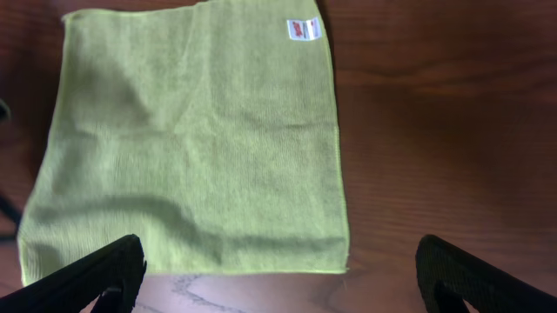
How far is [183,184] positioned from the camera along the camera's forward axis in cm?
30.0

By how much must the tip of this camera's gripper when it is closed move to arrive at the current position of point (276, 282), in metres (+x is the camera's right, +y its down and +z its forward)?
(0.001, 0.090, 0.182)

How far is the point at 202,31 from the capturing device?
1.044 feet

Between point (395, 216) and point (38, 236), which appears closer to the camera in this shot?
point (395, 216)

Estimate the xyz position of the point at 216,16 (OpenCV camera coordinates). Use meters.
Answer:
(-0.068, -0.159, 0.320)

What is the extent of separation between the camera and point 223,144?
0.985 ft

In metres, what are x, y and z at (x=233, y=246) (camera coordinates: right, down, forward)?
(-0.043, 0.092, 0.286)

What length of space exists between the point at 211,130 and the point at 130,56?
0.137m

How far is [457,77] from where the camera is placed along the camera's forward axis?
28.1 centimetres

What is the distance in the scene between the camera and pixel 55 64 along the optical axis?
0.340 metres

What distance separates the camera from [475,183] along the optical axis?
0.874ft

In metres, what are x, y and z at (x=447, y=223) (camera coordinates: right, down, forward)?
(0.163, 0.065, 0.265)

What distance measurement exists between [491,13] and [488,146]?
13.8 cm

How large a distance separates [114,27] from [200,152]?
0.192 metres

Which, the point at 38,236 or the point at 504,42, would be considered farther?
the point at 38,236

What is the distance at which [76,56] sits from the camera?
0.338m

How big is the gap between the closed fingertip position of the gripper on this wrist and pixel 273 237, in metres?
0.193

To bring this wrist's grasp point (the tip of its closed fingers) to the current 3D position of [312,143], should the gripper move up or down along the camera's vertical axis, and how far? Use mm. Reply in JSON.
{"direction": "up", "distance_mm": 47}

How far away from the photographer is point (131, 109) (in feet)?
1.049

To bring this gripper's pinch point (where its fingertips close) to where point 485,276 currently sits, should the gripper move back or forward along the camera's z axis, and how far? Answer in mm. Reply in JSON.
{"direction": "back", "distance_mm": 28}

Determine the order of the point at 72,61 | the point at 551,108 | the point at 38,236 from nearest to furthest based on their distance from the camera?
the point at 551,108 → the point at 38,236 → the point at 72,61

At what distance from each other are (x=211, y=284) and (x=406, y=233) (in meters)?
0.198

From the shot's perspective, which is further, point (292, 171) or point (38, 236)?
point (38, 236)

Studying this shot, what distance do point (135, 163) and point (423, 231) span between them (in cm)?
30.5

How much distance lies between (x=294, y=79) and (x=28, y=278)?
36.3 centimetres

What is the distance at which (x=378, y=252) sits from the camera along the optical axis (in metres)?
0.269

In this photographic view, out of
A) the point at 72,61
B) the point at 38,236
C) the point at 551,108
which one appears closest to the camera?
the point at 551,108
